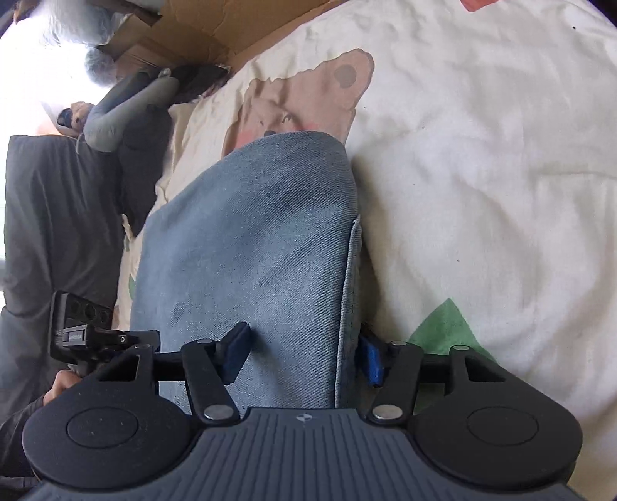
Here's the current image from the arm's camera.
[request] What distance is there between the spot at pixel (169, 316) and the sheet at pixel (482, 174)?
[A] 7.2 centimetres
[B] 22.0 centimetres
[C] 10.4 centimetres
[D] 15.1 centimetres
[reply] B
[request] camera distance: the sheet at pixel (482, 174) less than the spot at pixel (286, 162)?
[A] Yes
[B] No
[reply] A
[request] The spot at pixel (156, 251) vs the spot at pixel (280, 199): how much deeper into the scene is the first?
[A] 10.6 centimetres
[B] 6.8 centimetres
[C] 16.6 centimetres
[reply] B
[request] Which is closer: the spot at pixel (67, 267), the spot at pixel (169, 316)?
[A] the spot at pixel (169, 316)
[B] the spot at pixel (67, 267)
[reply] A
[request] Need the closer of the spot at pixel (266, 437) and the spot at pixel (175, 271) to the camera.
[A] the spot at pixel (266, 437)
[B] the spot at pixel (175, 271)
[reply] A
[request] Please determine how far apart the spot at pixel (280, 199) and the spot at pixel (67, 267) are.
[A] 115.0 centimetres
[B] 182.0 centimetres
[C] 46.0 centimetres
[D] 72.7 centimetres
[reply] D
